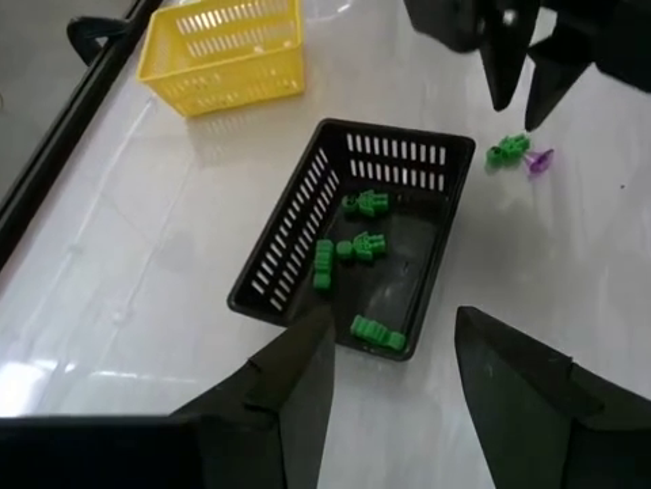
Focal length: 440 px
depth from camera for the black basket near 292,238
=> About 299 mm.
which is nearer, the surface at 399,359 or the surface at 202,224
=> The surface at 399,359.
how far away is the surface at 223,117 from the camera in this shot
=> About 434 mm.
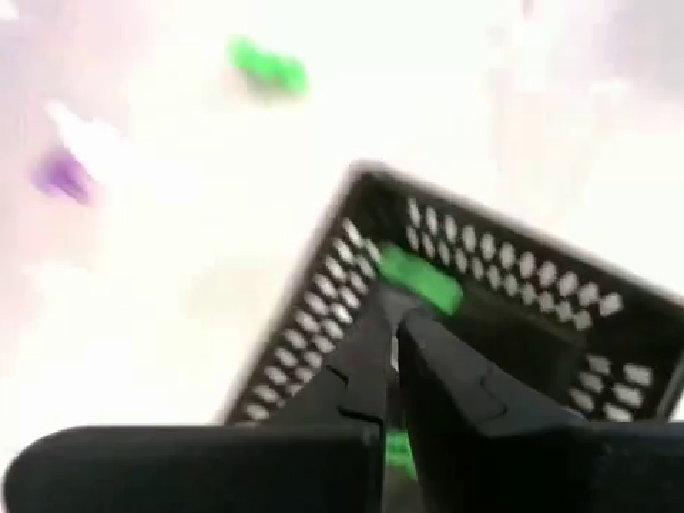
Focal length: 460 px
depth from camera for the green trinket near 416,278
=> About 179 mm.
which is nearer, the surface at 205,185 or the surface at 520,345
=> The surface at 520,345.
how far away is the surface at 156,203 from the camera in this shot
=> About 227 mm.
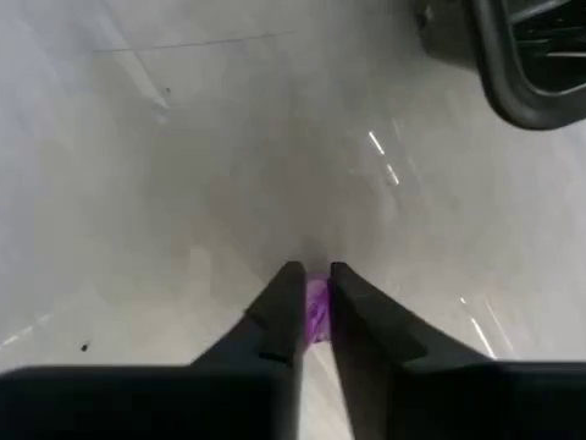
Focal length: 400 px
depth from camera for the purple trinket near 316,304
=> About 113 mm.
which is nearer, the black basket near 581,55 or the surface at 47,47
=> The black basket near 581,55.
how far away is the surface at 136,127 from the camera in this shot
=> About 101 mm.
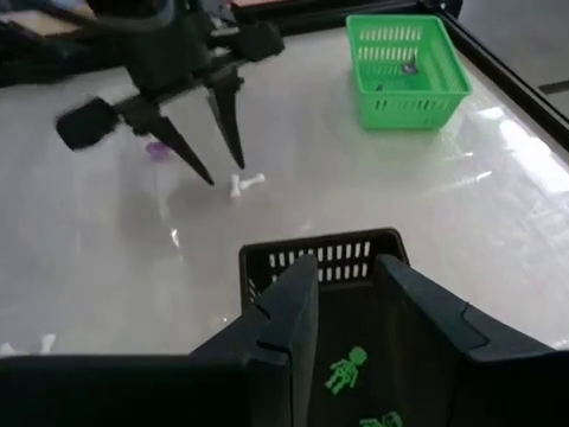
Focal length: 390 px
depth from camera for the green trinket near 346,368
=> About 253 mm.
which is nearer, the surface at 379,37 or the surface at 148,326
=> The surface at 148,326.
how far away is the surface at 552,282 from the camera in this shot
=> About 294 mm.
